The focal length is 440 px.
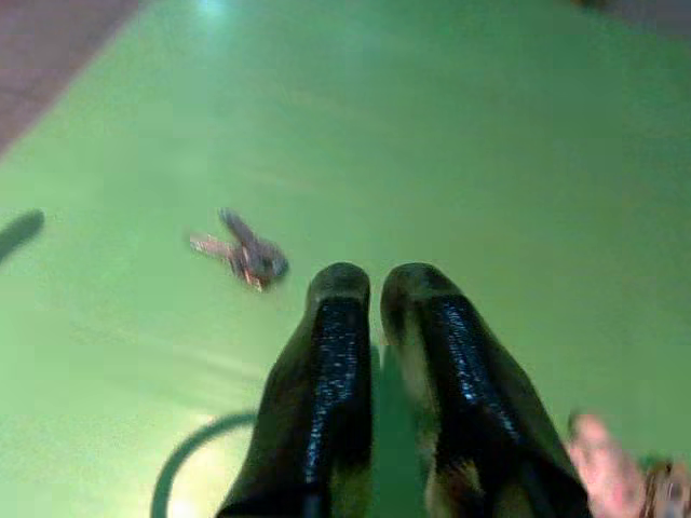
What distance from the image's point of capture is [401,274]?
9.7 centimetres

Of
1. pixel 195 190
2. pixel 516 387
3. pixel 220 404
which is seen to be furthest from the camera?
pixel 195 190

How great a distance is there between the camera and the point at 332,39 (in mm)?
309

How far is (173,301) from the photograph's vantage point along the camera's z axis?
0.194 meters

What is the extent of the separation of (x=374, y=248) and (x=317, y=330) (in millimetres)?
155

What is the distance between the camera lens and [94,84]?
0.834ft

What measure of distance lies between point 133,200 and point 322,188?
0.096 meters

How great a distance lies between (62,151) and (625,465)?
296 mm

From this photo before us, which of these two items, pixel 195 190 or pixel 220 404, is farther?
pixel 195 190

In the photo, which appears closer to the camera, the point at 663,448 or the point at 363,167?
the point at 663,448

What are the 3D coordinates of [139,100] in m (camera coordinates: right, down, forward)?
(-0.120, -0.089, 0.252)

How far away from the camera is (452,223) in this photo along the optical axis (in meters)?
0.238

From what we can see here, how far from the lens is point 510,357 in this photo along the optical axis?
0.069 meters

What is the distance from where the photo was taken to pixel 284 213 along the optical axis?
0.226 m

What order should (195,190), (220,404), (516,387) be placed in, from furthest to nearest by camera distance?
(195,190) > (220,404) > (516,387)

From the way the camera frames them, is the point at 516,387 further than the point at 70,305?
No

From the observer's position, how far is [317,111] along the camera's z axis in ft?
0.883

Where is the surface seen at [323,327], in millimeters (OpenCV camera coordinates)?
(-4, 12, 69)

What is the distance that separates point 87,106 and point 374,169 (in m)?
0.166

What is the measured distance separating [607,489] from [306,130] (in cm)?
22.2

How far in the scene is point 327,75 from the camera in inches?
11.35

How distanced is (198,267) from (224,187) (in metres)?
0.049

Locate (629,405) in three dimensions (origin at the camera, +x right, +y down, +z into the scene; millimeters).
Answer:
(126, 67, 194)
